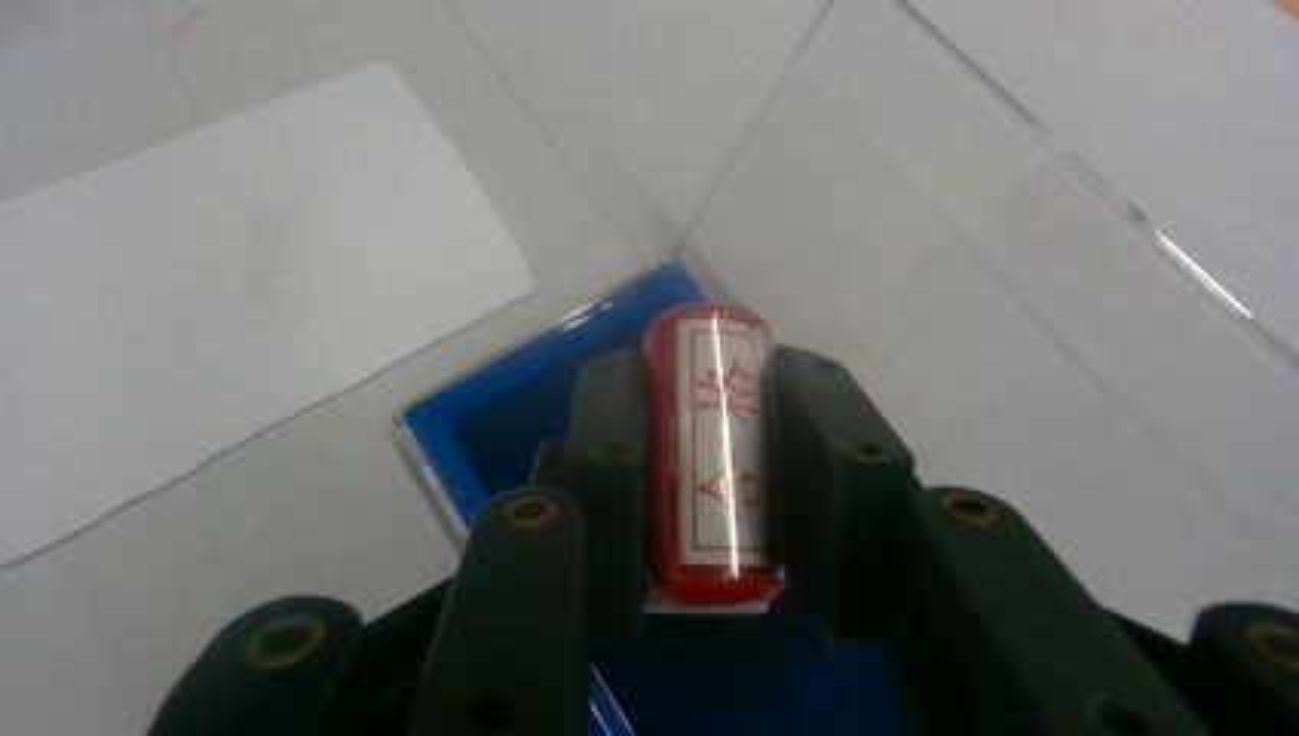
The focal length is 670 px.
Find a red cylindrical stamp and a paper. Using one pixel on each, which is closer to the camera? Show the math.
Red cylindrical stamp: at (709, 501), depth: about 9.0 cm
Paper: at (255, 262), depth: about 19.1 cm
Compare the depths: 9.0 < 19.1
Closer to the camera: red cylindrical stamp
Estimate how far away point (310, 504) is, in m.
0.166
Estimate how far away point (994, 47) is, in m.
0.257
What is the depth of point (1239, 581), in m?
0.180
